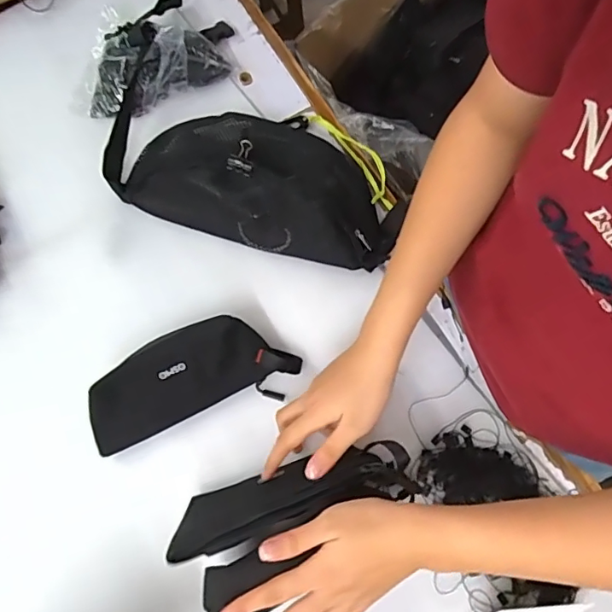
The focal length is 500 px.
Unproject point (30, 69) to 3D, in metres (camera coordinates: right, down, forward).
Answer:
(-0.374, -0.321, 0.649)

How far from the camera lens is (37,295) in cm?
54.2

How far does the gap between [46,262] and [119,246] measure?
0.08 meters

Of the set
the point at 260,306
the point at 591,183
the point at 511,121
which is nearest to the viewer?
the point at 591,183

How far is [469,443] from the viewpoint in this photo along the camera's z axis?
1.744 ft

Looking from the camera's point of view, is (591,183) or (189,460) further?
(189,460)

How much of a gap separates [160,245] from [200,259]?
4.9 centimetres

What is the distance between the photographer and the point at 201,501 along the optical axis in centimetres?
49.4

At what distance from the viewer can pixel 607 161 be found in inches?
8.97

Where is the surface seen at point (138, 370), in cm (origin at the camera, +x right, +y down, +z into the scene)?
(-16.2, 6.1, 48.7)

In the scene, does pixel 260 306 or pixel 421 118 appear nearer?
pixel 260 306

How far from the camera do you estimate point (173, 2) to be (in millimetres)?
614

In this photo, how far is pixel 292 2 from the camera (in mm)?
1220

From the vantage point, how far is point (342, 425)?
441 mm

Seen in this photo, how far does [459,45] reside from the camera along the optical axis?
95.5 cm

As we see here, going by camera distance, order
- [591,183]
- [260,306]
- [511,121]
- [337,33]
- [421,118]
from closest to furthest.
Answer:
[591,183], [511,121], [260,306], [337,33], [421,118]

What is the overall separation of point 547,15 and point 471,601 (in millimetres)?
491

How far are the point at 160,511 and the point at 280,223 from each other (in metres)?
0.32

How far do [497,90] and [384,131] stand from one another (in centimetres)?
46.2

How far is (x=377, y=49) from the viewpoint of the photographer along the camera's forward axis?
0.97m

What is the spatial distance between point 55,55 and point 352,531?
2.223ft

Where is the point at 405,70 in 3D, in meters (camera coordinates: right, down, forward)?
(0.201, -0.477, 0.984)
